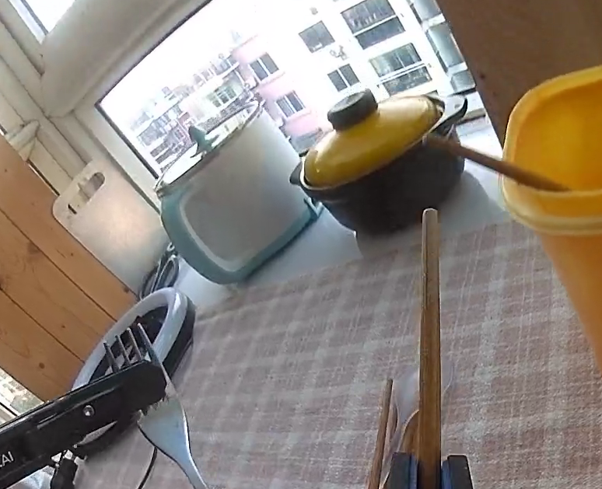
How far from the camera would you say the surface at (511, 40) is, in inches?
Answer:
15.4 inches.
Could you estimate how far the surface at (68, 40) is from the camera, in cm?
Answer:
64.7 centimetres.
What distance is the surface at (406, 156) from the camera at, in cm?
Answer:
39.9 centimetres.
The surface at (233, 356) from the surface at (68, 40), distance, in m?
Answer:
0.569 metres.
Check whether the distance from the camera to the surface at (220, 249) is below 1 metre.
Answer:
Yes.
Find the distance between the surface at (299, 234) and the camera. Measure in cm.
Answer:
58.8 centimetres.
